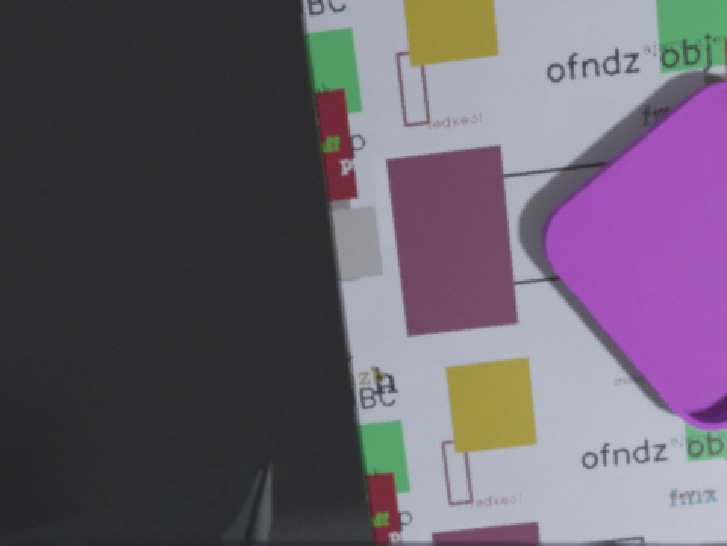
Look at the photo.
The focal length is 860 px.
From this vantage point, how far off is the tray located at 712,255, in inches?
About 16.1 in

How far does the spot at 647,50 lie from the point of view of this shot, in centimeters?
About 39.7 cm

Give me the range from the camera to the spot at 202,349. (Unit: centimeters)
About 120.1 cm

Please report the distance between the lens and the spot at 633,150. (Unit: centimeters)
About 39.3 cm

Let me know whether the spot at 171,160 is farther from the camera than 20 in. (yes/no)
Yes

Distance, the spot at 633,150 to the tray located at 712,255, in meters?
About 0.066 m

